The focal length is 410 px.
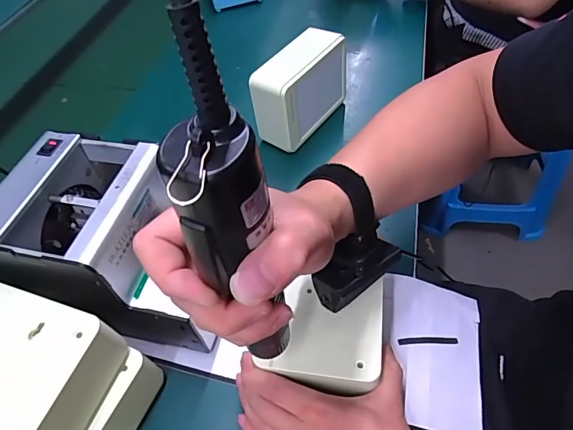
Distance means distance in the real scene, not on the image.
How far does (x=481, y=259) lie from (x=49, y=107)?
1.162 metres

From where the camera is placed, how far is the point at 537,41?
30.2 cm

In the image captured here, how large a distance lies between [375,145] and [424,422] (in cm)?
23.1

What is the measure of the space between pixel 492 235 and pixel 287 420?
1.131m

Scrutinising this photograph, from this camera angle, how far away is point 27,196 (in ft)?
1.121

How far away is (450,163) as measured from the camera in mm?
340

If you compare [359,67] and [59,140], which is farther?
[359,67]

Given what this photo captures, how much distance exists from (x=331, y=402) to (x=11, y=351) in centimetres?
23.1

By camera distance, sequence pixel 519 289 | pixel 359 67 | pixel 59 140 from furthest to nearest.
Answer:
1. pixel 519 289
2. pixel 359 67
3. pixel 59 140

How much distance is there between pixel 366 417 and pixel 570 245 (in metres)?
1.188

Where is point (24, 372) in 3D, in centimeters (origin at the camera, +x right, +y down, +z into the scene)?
(-17.8, 10.7, 28.8)

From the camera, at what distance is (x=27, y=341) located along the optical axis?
30.0 cm

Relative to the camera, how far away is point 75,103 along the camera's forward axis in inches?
27.28

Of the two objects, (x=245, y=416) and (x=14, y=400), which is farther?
(x=245, y=416)

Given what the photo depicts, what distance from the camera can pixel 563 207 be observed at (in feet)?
3.984

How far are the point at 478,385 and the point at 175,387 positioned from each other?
0.885 ft

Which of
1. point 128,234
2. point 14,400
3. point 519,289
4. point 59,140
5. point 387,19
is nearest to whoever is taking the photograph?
point 14,400

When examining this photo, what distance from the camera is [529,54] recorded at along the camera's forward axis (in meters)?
0.303

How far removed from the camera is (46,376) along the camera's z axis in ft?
0.939

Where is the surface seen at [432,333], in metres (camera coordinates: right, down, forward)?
(0.137, 0.110, 0.393)

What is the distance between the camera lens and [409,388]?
36.3 cm

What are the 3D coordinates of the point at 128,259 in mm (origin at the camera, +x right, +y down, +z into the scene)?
(-125, 34, 330)

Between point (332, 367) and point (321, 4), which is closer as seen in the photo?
point (332, 367)
